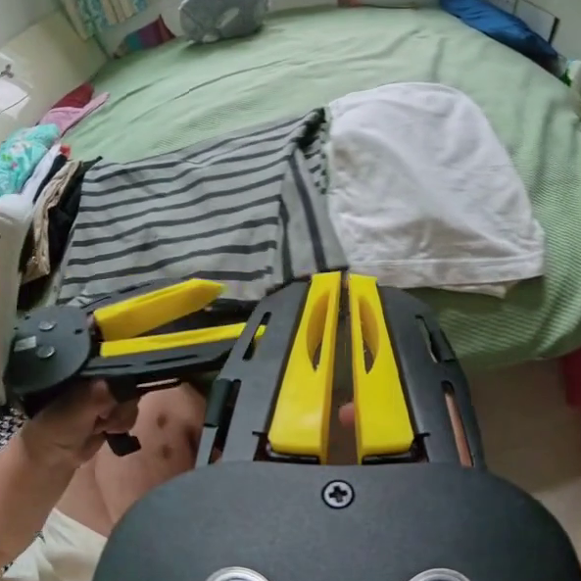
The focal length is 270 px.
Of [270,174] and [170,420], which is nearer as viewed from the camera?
[170,420]

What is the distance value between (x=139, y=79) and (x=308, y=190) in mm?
1064

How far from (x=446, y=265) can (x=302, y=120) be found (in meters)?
0.352

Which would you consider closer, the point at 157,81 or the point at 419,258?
the point at 419,258

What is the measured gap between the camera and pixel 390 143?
0.288 metres

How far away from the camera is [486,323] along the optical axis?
262 millimetres

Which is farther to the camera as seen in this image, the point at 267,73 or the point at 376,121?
the point at 267,73

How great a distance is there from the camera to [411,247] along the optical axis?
26.5 cm

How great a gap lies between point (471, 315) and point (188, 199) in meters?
0.442

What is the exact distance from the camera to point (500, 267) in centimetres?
24.6

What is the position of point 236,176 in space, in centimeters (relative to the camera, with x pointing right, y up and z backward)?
(-9.0, 17.6, -41.0)

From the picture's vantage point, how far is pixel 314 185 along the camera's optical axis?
0.348 meters

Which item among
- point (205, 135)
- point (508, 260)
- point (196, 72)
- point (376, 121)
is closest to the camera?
point (508, 260)

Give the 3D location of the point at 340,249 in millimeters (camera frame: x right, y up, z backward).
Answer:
(53, 45, -290)

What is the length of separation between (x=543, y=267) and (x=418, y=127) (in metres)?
0.245

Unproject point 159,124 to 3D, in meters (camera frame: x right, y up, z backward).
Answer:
(-0.334, 0.386, -0.559)

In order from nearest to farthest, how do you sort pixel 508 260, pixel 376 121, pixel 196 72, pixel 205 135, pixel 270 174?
1. pixel 508 260
2. pixel 376 121
3. pixel 270 174
4. pixel 205 135
5. pixel 196 72

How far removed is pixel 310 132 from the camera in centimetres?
38.4

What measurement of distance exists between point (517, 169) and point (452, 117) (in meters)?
0.132

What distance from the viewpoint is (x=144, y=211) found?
0.420m

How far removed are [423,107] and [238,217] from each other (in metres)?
0.316

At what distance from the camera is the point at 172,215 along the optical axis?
414 mm

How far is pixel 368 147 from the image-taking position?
11.65 inches
